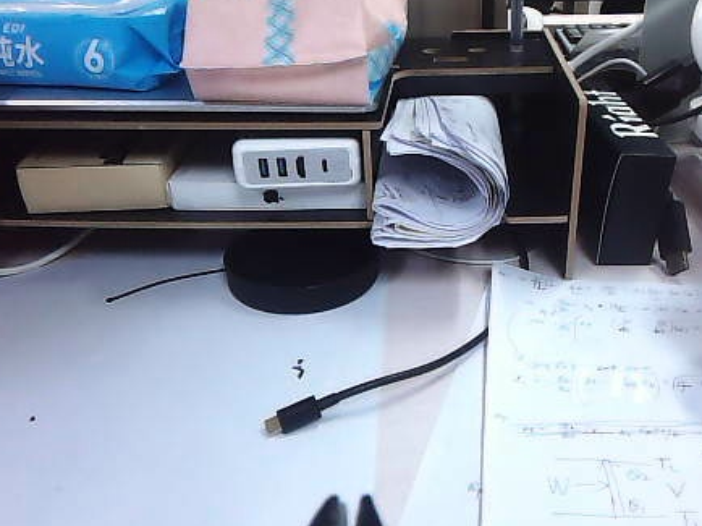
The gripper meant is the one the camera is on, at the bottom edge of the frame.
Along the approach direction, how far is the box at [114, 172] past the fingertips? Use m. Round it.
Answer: 0.35
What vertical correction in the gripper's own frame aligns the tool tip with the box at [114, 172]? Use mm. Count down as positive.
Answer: 137
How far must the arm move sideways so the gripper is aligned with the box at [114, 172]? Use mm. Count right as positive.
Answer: -194
